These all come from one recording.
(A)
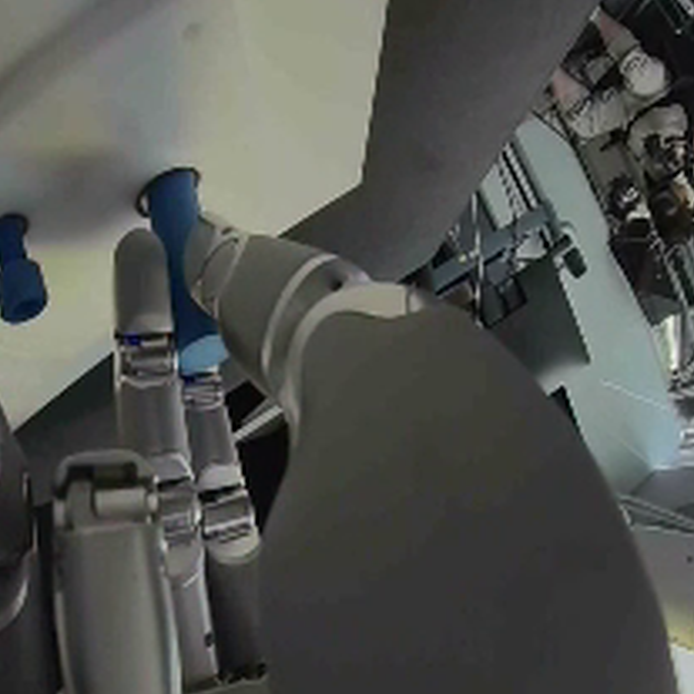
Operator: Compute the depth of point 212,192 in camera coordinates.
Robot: 15.3 centimetres.
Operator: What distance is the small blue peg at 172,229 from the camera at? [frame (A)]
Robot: 12.2 centimetres.
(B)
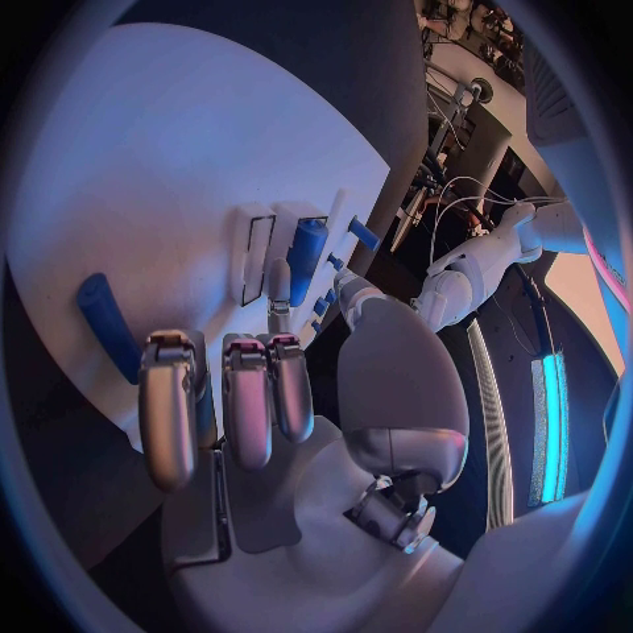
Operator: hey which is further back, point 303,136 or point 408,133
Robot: Point 408,133.
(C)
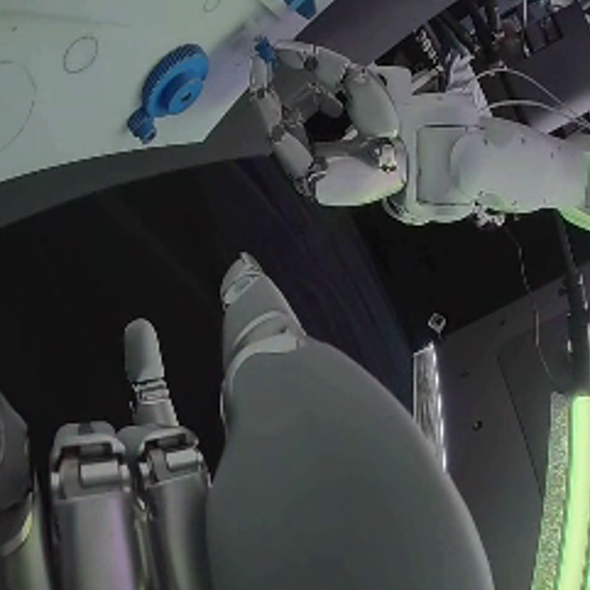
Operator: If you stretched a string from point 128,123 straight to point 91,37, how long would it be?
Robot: 10.5 centimetres.
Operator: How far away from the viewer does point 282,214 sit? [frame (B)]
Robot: 10.1 centimetres.
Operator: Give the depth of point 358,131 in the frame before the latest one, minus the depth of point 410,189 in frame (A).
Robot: -19.3 centimetres.
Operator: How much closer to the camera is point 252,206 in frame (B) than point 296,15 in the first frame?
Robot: 2.0 centimetres.
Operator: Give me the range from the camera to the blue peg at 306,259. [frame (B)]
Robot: 12.1 centimetres.
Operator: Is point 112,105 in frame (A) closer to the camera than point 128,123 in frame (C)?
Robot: Yes.
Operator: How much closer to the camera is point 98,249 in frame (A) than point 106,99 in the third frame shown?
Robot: 7.4 centimetres.
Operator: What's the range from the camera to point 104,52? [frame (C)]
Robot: 16.8 centimetres.
